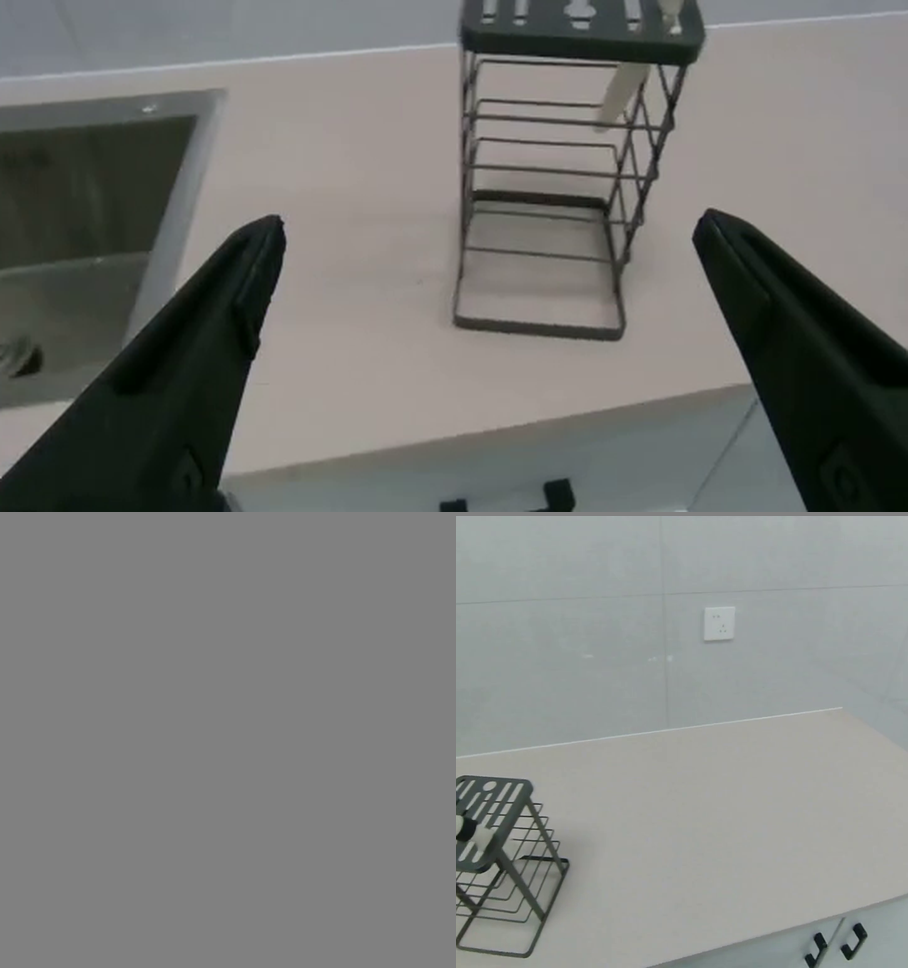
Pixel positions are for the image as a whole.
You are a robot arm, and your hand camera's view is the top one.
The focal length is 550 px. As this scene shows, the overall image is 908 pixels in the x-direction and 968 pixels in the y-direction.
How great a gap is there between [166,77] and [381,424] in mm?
556

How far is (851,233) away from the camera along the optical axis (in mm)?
445

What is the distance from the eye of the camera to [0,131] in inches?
21.79

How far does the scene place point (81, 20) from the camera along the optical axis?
2.072ft

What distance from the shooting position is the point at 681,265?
16.22 inches

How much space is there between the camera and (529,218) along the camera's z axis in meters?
0.45

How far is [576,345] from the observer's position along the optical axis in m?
0.35

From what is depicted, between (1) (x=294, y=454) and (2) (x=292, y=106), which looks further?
(2) (x=292, y=106)

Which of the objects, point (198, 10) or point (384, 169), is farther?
point (198, 10)

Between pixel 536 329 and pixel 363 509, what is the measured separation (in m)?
0.17

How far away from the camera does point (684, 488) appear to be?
18.26 inches

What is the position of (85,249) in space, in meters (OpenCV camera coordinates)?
(-0.423, -0.008, 0.626)

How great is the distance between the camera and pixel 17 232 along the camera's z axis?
0.60 m

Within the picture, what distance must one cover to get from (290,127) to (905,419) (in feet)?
1.85

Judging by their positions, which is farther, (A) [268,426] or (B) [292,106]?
(B) [292,106]

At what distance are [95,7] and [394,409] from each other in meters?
0.61

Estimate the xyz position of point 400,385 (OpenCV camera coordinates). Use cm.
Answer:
(-3.3, 7.8, 32.8)
